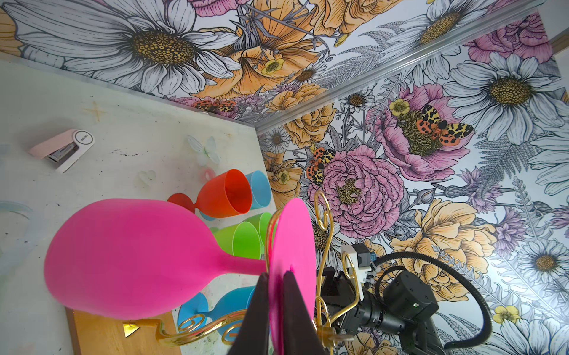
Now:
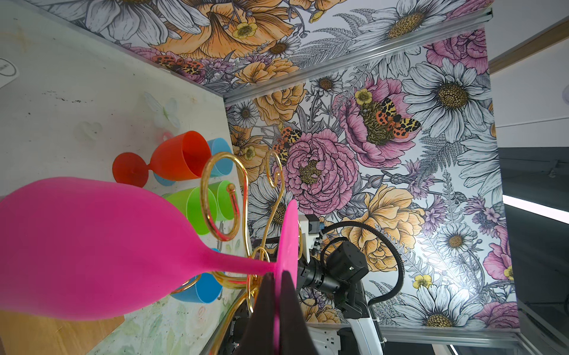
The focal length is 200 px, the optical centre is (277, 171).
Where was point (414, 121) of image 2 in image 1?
[465, 125]
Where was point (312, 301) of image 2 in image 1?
[365, 334]
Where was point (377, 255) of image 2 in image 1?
[440, 281]
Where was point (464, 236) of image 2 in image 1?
[557, 256]
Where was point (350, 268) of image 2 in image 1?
[415, 305]
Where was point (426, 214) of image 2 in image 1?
[497, 230]
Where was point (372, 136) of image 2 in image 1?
[416, 147]
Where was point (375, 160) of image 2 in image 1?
[423, 173]
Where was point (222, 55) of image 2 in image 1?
[252, 91]
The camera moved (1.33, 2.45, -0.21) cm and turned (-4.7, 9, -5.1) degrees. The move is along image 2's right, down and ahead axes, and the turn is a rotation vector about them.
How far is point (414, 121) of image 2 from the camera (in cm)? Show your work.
Match in image 1: (465, 125)
Lens distortion: small
Corrected for the turn = (465, 125) rotated by (4.7, -9, 5.1) degrees = (419, 128)
Parallax in y = 128 - 121 = 7 px, too small to triangulate
Depth ~ 73.2 cm
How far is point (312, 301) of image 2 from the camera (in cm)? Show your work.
Match in image 1: (365, 334)
Lens distortion: small, but non-square pixels can throw off triangulation
Depth ~ 90.2 cm
